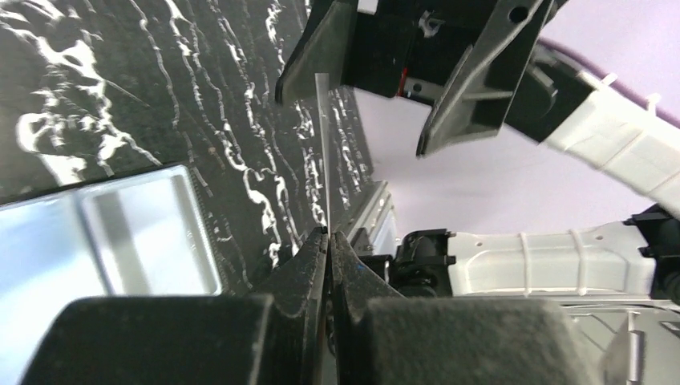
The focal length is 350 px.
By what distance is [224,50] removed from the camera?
317 mm

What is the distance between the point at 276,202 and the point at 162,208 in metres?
0.154

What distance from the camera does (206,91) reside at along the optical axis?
0.947 feet

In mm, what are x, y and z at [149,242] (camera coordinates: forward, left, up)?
(205, 110, -28)

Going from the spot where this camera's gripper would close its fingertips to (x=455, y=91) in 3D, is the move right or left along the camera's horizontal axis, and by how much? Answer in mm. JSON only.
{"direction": "right", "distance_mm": 57}

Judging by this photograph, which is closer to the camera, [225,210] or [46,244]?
[46,244]

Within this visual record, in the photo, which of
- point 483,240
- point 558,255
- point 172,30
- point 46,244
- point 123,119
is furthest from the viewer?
point 483,240

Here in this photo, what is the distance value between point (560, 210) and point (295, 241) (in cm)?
52.9

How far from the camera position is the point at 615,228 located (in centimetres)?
37.1

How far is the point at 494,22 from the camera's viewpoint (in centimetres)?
16.6

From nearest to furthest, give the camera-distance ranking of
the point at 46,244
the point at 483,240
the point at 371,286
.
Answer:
the point at 371,286, the point at 46,244, the point at 483,240

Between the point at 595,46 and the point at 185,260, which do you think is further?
the point at 595,46

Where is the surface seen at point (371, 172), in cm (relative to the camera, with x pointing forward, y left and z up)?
(68.1, -7.4, 4.7)

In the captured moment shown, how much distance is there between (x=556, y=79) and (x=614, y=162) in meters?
0.095

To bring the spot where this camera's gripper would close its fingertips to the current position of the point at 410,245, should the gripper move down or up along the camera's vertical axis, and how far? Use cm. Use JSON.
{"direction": "down", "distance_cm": 4.7}

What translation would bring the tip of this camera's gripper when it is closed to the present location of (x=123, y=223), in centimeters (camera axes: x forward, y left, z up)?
(4.4, 11.6, 0.2)

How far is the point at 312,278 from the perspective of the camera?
0.090 meters

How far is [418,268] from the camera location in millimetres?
425

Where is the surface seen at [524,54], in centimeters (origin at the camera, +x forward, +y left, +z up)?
(18.0, -10.0, 7.4)

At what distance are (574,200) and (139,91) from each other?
2.281 feet

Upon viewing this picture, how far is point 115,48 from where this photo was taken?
0.219 m

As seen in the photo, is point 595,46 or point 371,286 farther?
point 595,46

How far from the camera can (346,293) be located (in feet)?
0.258

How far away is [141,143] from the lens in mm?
227

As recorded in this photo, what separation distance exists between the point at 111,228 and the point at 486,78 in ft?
0.717

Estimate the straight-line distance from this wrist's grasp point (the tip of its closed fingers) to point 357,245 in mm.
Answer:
396

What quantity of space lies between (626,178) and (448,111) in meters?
0.247
